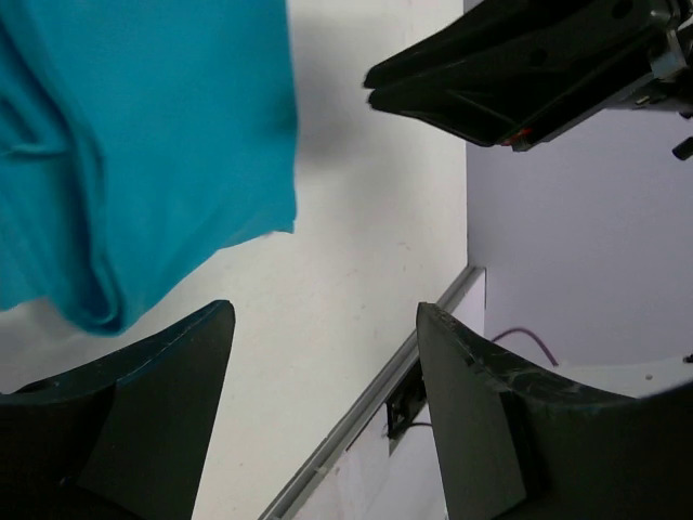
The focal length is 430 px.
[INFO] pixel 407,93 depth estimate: 220 millimetres
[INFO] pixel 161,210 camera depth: 230 millimetres
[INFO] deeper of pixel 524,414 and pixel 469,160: pixel 469,160
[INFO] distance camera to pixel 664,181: 604 millimetres
